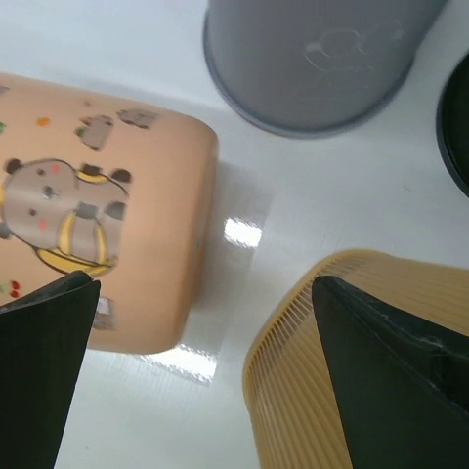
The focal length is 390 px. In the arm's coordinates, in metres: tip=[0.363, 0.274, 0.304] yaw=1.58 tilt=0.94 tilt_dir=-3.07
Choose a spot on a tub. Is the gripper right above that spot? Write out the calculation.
Tub: at (76, 194)
Going straight down, the gripper lands at: (229, 266)
Offset right in the picture: about -0.086 m
Offset up in the picture: about 0.048 m
Picture right, in the arm's axes = (cos(yaw), sin(yaw)) = (cos(1.58), sin(1.58)) = (-0.009, 1.000)
Picture up, in the arm's axes = (-sin(yaw), cos(yaw)) = (-1.000, -0.009)
Move = offset right * picture right + offset up * picture up = -0.086 * (-0.009, 1.000) + 0.048 * (-1.000, -0.009) = (-0.047, -0.086) m
New position = tip + move = (0.363, 0.274) + (-0.047, -0.086) = (0.316, 0.188) m
Length of the move = sqrt((-0.047)^2 + (-0.086)^2) = 0.098 m
Lined up (within 0.02 m)? 0.098 >= 0.02, so no
